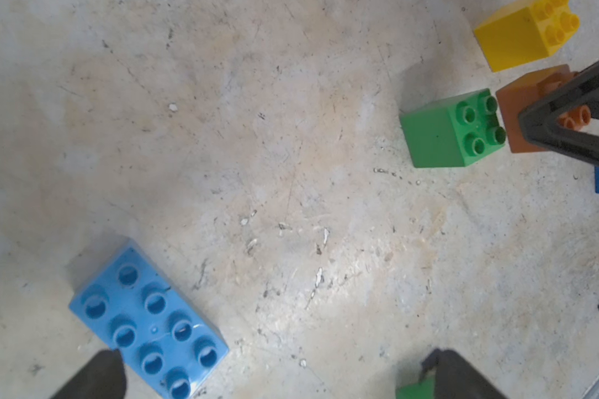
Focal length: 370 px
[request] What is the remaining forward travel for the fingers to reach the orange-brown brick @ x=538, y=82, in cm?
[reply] 10.0
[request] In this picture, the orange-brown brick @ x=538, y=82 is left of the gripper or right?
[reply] right
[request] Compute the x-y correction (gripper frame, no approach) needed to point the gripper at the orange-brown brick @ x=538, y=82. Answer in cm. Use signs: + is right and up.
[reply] [12.5, 3.7]
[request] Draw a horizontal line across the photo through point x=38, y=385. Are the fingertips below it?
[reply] no
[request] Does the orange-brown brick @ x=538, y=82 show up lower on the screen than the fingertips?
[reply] no
